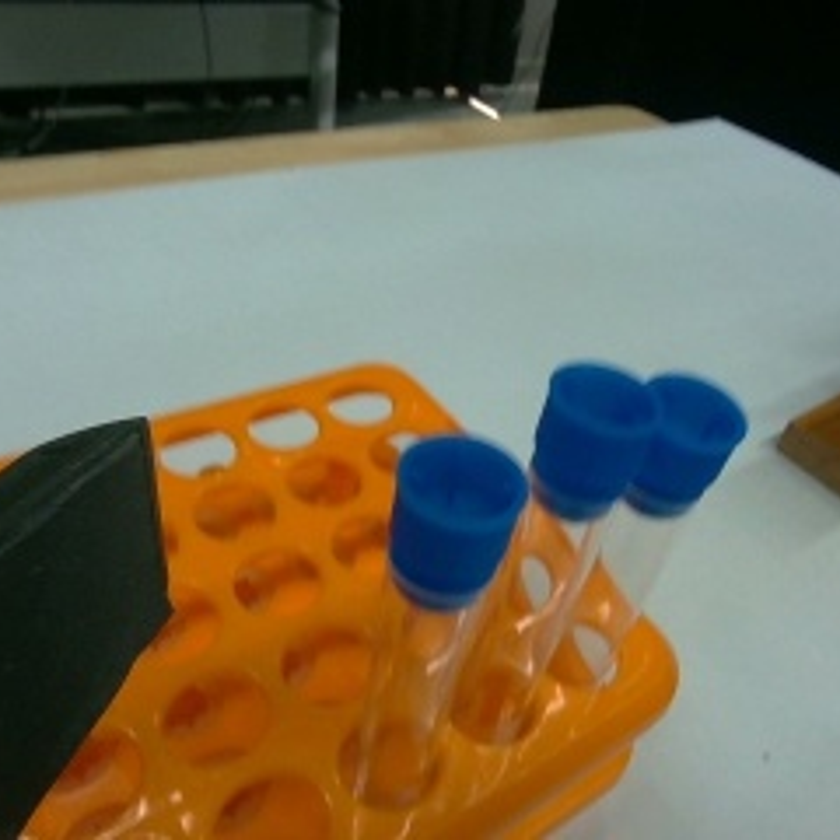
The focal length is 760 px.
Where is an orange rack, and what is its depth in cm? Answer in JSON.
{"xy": [208, 761], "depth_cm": 13.1}
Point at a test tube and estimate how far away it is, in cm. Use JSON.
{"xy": [600, 418], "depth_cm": 10.6}
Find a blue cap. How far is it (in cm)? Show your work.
Position in the image: (460, 481)
Endpoints: (421, 604), (476, 438)
Size in pixels = √((476 - 421)² + (604 - 438)²) = 175 px
True size ≈ 2.2 cm
Depth = focal length · true size / size in pixels = 760 · 2.2 / 175 = 9.6 cm
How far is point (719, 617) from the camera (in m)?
0.23
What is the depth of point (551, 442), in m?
0.10
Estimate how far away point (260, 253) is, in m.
0.36
